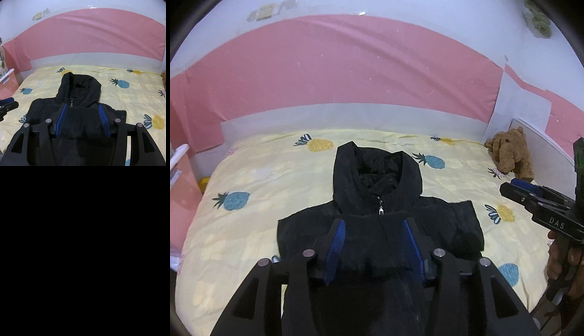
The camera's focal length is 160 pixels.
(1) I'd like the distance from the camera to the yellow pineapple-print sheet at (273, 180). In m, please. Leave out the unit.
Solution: 0.453
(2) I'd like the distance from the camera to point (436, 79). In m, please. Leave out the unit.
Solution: 0.652
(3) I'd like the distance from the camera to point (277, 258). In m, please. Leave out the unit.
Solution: 0.278
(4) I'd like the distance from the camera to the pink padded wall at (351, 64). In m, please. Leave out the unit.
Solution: 0.550
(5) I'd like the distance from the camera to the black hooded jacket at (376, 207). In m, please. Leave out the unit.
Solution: 0.396
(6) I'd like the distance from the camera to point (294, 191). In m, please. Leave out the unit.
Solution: 0.443
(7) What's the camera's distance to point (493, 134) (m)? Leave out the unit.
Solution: 0.931
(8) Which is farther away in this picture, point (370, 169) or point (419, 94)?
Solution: point (419, 94)
